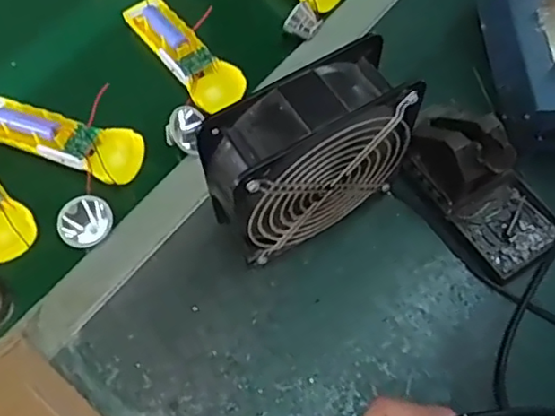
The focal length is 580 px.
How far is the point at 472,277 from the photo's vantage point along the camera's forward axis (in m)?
0.453

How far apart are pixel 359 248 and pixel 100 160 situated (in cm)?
23.3

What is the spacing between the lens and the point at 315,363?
1.418 ft

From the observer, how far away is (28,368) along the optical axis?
0.428 m

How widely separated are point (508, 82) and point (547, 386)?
0.243 metres

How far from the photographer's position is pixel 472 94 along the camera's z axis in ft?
1.781

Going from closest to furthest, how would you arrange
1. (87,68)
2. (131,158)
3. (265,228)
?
(265,228), (131,158), (87,68)

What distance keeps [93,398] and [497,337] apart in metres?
0.296

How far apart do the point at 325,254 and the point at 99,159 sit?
0.689 feet

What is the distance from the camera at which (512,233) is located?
0.459 m

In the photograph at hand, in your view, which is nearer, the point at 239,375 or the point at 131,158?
the point at 239,375

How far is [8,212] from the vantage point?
476 millimetres

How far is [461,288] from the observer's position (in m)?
0.451

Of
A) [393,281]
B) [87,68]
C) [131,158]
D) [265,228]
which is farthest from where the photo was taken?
[87,68]

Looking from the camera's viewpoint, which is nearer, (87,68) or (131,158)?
(131,158)

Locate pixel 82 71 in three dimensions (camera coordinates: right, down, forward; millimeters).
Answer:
(-212, -149, 632)

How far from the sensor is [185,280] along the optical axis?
470 mm

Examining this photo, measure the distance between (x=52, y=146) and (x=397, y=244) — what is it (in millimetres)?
308

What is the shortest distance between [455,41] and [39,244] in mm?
416

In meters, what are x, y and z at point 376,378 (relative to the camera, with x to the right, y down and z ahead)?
(0.071, 0.123, 0.423)

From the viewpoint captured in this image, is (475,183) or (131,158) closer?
(475,183)

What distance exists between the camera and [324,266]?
46.6 cm

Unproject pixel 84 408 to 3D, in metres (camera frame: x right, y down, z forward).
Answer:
(-0.137, 0.142, 0.413)
